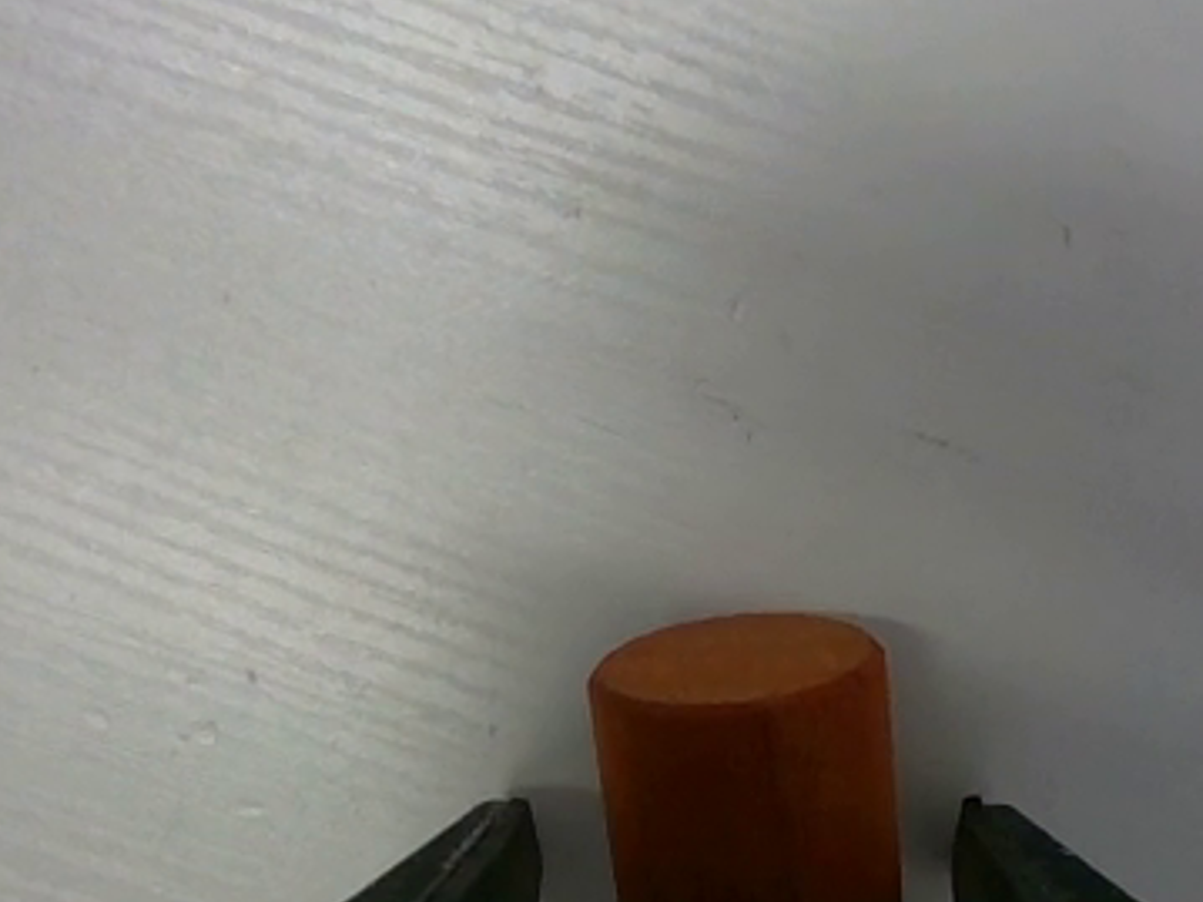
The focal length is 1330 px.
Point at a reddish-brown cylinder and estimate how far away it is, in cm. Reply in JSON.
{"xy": [748, 796], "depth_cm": 12.1}
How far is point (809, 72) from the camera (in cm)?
12.6
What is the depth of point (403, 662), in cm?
14.5
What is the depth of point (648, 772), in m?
0.12
